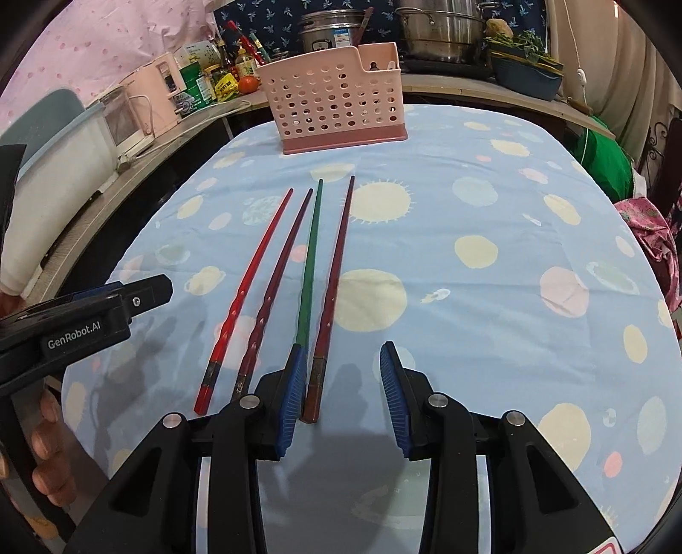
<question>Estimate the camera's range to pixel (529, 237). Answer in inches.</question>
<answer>7.1 in</answer>
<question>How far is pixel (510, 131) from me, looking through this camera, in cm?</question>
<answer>32.4 cm</answer>
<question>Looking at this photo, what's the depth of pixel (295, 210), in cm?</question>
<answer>25.3 cm</answer>
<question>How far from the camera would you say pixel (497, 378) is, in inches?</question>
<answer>5.0 in</answer>
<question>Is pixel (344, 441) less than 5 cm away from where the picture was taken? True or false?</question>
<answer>False</answer>
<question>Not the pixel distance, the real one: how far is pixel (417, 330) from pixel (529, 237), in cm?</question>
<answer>13.3 cm</answer>
